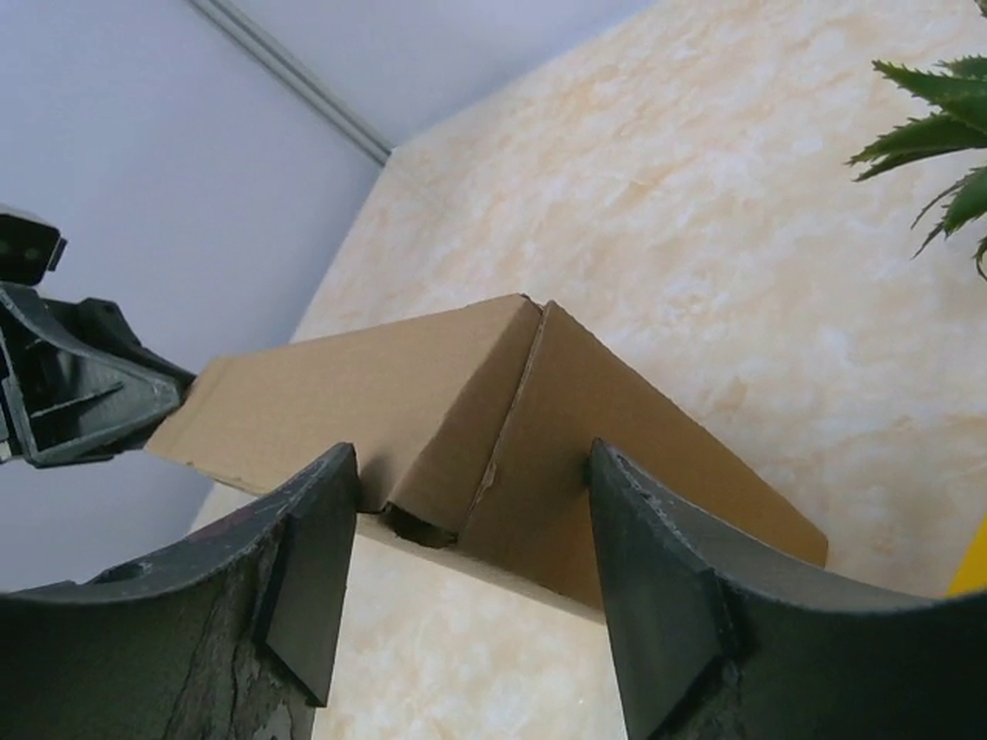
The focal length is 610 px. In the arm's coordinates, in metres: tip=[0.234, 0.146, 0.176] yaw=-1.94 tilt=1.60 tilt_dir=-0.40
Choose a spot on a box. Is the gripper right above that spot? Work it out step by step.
Box: pixel (509, 401)
Where the gripper would land: (478, 457)
Offset right in the picture ≈ 0.016 m
Offset up in the picture ≈ 0.004 m
Picture right, in the arm's axes = (cos(yaw), sin(yaw)) = (cos(-1.94), sin(-1.94)) = (-0.361, -0.933)
Picture up, in the arm's axes = (-sin(yaw), cos(yaw)) = (0.933, -0.361)
Move = offset right * picture right + offset up * picture up = 0.016 * (-0.361, -0.933) + 0.004 * (0.933, -0.361) = (-0.002, -0.016) m
Goal = tip + move = (0.234, 0.146) + (-0.002, -0.016) = (0.232, 0.130) m
Distance to move = sqrt((-0.002)^2 + (-0.016)^2) = 0.016 m
Lined up (within 0.02 m)? 0.016 < 0.02, so yes
